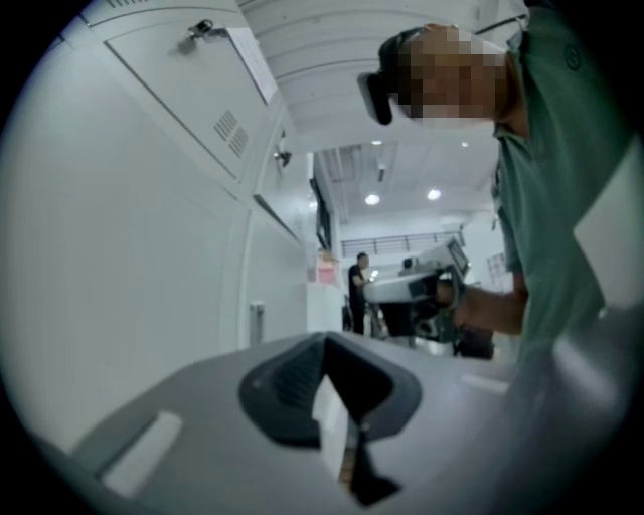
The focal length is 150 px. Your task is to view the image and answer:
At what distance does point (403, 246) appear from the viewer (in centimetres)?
589.2

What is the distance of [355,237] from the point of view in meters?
6.33

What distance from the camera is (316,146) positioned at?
4.008 ft

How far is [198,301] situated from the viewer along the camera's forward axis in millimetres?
125

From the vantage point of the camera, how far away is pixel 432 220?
570.1 cm

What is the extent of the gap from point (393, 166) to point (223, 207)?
553.6 centimetres

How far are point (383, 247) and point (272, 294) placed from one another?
20.971ft

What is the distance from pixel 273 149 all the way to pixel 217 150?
0.568 ft

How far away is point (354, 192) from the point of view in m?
5.36

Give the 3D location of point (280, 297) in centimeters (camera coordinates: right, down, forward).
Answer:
(-8.8, 7.7, 30.0)

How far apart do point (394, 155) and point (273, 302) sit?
5.30 metres

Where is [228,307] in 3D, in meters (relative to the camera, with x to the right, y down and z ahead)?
(-0.116, 0.059, 0.165)

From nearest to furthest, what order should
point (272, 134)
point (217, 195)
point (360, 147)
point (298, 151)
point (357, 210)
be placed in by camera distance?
point (217, 195) < point (272, 134) < point (298, 151) < point (360, 147) < point (357, 210)

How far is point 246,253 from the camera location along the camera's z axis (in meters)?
0.21

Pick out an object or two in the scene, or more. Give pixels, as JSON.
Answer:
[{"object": "locker door", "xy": [182, 111]}]

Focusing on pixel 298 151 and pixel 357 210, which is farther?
pixel 357 210

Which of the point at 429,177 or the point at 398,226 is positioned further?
the point at 398,226

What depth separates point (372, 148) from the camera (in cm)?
361.5
